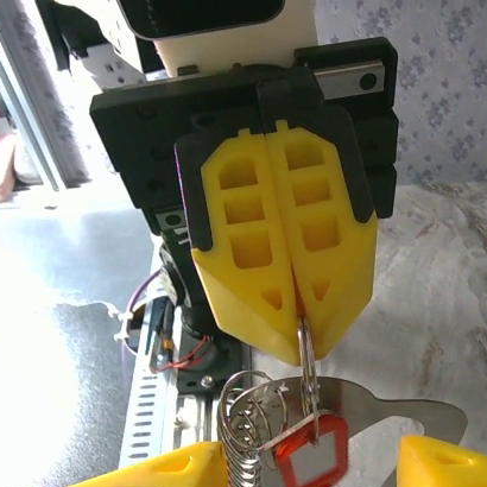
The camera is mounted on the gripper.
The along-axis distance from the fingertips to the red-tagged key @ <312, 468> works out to 23mm.
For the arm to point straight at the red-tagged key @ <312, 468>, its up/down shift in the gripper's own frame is 27mm down.
